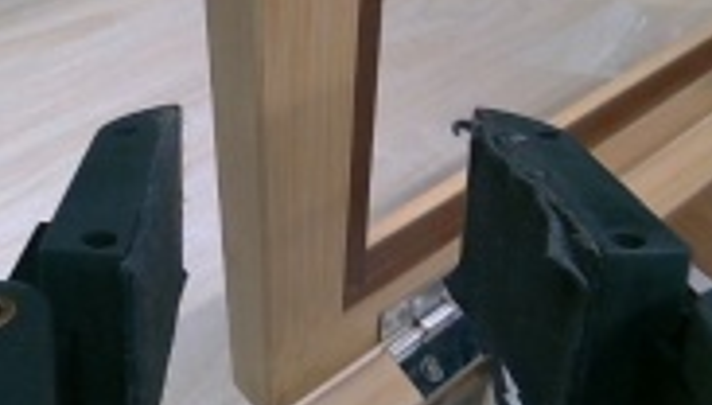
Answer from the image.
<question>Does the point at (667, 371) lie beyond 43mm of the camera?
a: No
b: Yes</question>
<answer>b: Yes</answer>
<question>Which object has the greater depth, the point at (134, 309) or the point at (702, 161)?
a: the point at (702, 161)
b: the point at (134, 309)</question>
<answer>a: the point at (702, 161)</answer>
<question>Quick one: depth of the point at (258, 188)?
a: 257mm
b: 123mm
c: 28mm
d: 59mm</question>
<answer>b: 123mm</answer>
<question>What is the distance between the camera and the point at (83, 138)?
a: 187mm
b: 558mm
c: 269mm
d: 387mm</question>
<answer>c: 269mm</answer>
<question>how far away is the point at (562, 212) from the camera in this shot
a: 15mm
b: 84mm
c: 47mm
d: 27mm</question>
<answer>b: 84mm</answer>
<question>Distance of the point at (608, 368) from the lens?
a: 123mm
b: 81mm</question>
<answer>b: 81mm</answer>
